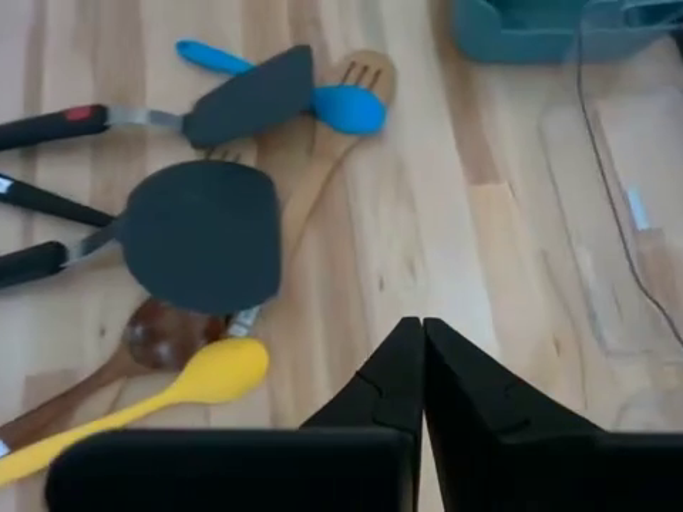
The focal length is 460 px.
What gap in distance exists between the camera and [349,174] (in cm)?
39.0

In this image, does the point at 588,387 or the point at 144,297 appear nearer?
the point at 588,387

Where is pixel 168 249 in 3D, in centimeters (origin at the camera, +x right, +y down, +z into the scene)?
(-12.0, -0.4, 33.3)

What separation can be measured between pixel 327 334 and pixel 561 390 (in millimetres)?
180

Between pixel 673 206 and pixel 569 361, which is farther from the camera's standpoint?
pixel 673 206

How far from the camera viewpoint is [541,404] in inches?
2.43

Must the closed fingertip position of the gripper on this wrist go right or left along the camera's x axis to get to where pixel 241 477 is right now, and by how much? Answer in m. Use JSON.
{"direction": "left", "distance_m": 0.027}

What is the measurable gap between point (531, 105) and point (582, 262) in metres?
0.15

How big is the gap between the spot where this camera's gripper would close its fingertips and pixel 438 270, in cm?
26.2

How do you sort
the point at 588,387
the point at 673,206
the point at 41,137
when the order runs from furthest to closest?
the point at 41,137, the point at 673,206, the point at 588,387

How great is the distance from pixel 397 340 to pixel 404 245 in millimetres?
286

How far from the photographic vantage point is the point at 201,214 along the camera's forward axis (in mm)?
353

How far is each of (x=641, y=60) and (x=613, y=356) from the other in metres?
0.28

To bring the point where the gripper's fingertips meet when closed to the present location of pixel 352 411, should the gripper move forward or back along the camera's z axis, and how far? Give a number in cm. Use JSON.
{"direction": "back", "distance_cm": 4.5}

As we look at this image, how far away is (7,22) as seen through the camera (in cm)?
45.3

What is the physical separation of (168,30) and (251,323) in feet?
0.95

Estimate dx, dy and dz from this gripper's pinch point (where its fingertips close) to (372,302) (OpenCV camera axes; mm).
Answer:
(5, 17, 251)

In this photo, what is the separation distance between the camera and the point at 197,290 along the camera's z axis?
1.058 feet

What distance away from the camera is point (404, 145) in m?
0.40

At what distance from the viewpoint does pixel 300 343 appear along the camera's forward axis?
35.3 centimetres

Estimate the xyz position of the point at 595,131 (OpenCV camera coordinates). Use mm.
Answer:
(223, -110, 388)

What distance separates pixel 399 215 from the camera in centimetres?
37.7

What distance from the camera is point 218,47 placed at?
43.3 cm

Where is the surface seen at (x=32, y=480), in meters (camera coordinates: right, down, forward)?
(-0.214, 0.155, 0.336)

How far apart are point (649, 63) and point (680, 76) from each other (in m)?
0.03

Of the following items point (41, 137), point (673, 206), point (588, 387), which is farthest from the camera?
point (41, 137)

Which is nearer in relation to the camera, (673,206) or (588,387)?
(588,387)
